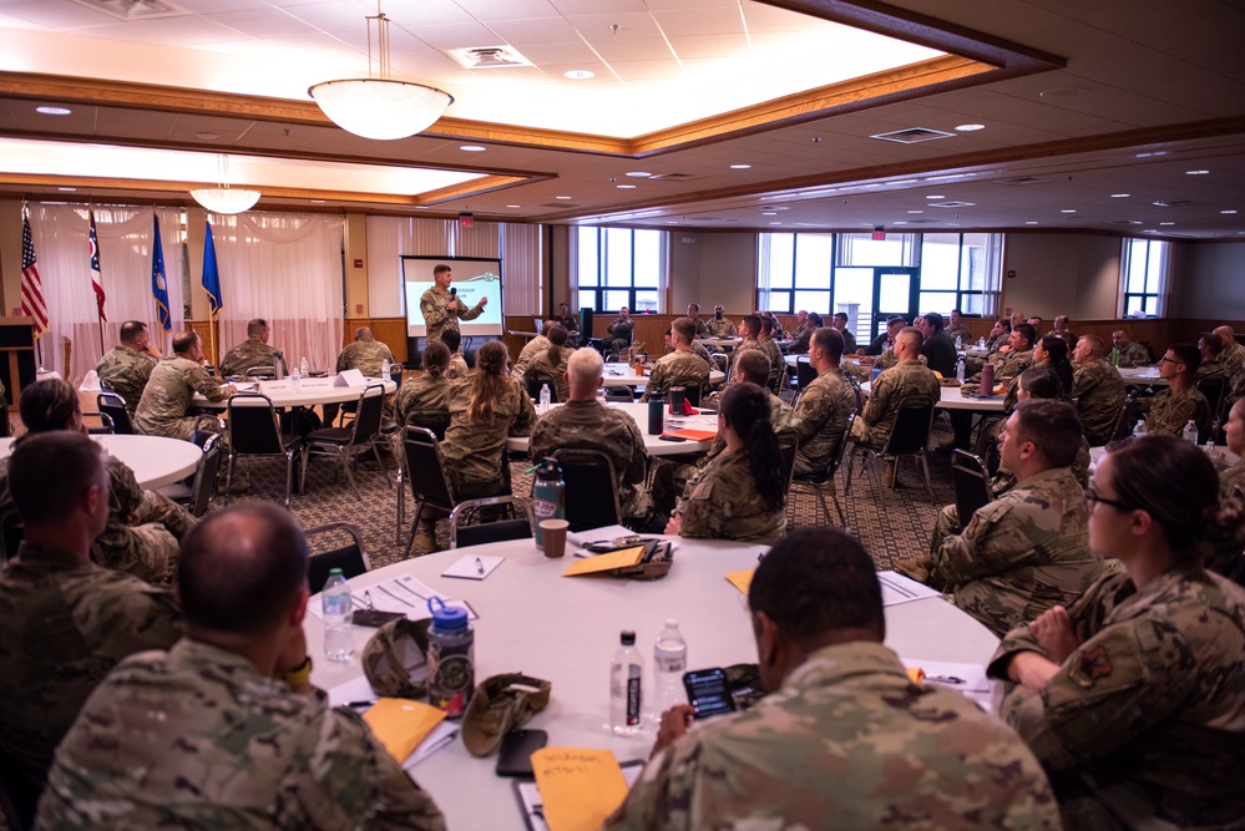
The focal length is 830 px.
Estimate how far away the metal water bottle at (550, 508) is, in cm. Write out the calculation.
Edges: (542, 460), (541, 547)
Real size parallel to the image plane ≈ 32.0 cm
Size in the image = √((542 - 541)² + (547 - 460)²) = 87 px
Depth = focal length · real size / size in the image = 830 · 32.0 / 87 = 305.3 cm
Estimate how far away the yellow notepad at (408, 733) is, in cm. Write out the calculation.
Edges: (396, 760), (445, 711)
Real size parallel to the image plane ≈ 14.8 cm
Size in the image = √((445 - 396)² + (760 - 711)²) = 69 px
Depth = focal length · real size / size in the image = 830 · 14.8 / 69 = 178.0 cm
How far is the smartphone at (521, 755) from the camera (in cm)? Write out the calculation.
Edges: (500, 745), (547, 745)
Real size parallel to the image plane ≈ 9.5 cm
Size in the image = 547 - 500 = 47 px
Depth = focal length · real size / size in the image = 830 · 9.5 / 47 = 167.8 cm
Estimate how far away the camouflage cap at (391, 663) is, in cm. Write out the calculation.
Edges: (400, 616), (400, 697)
Real size parallel to the image plane ≈ 19.0 cm
Size in the image = 697 - 616 = 81 px
Depth = focal length · real size / size in the image = 830 · 19.0 / 81 = 194.7 cm
